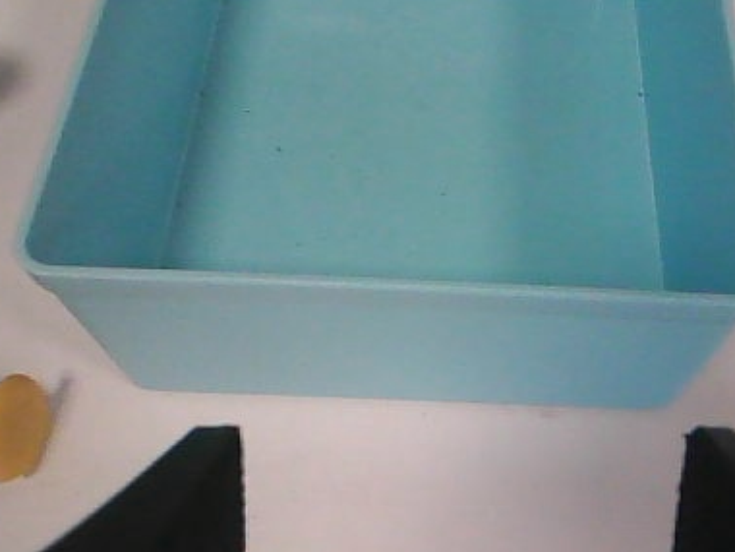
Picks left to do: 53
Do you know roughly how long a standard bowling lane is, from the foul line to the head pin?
About 18 metres (60 feet).
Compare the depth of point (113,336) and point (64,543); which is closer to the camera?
point (64,543)
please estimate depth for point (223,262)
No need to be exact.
about 42 centimeters
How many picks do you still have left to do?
53 picks
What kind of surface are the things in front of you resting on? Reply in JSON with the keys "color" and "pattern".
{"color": "whitish", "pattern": "plain"}
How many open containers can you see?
One.
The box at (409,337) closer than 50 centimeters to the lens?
yep
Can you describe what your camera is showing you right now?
A light blue, open-topped rectangular bin fills most of the view, and it looks empty apart from a few tiny dark specks. A rounded yellowish-orange object lies to its lower left on a pale surface. Two dark gripper fingers show at the bottom corners.
